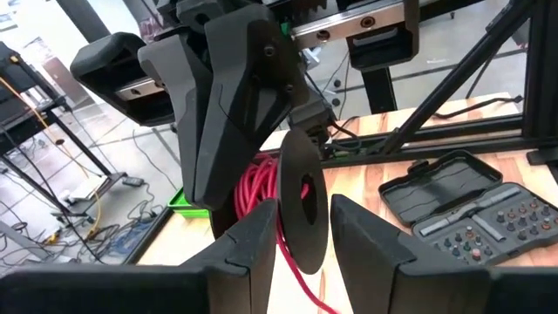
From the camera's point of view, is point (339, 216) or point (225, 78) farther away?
point (225, 78)

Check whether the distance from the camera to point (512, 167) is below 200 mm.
no

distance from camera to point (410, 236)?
71 mm

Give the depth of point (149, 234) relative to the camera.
657 mm

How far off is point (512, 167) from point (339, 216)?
486 mm

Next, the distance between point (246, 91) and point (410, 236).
86 mm

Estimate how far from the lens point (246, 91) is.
123 mm

